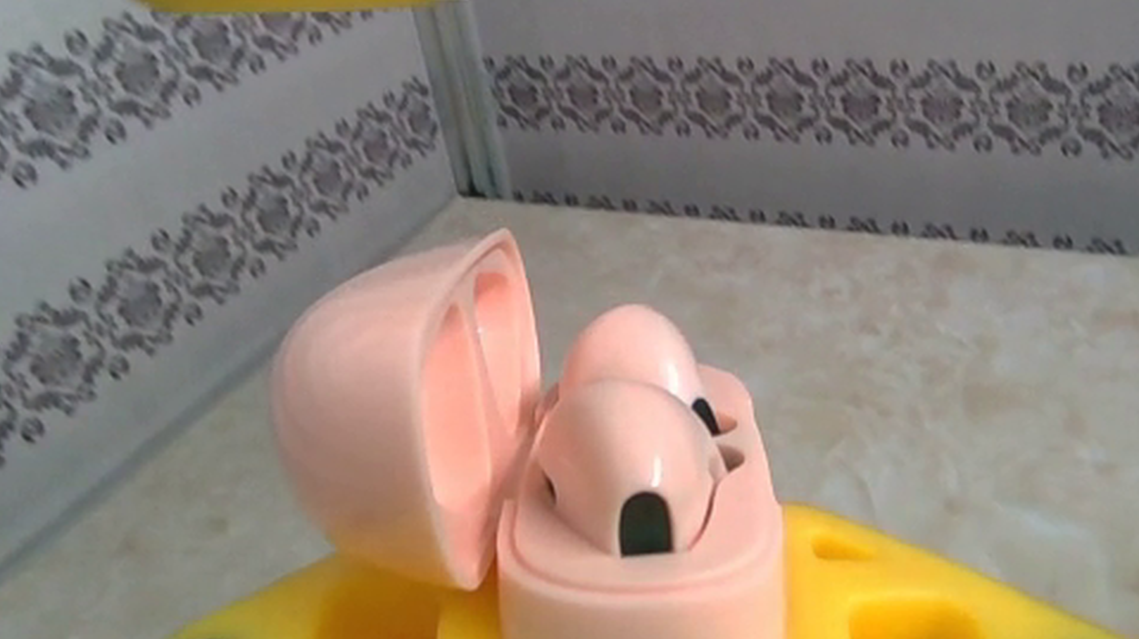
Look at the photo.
Query: In the frame, is the pale pink earbud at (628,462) to the right or to the left of the pink case at (424,445)?
Result: right
Query: At a 3 cm opening, is the pale pink earbud too wide for the gripper fingers? (Y/N)
Result: N
